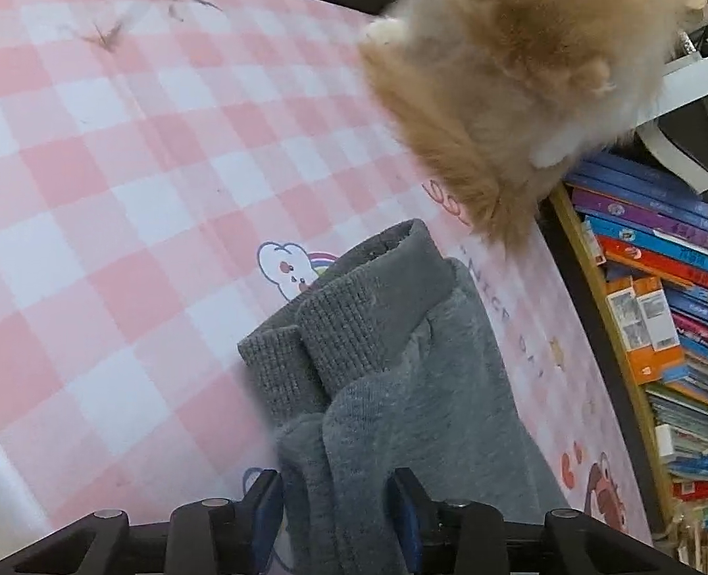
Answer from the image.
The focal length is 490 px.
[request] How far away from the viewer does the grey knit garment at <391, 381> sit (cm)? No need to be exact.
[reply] Its depth is about 15 cm.
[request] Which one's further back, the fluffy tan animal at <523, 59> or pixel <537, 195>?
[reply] I think pixel <537, 195>.
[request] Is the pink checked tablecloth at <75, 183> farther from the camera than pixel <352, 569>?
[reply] yes
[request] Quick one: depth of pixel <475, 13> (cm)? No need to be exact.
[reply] I'd estimate 31 cm.
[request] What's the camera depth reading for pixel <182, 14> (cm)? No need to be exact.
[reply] It's roughly 22 cm from the lens.
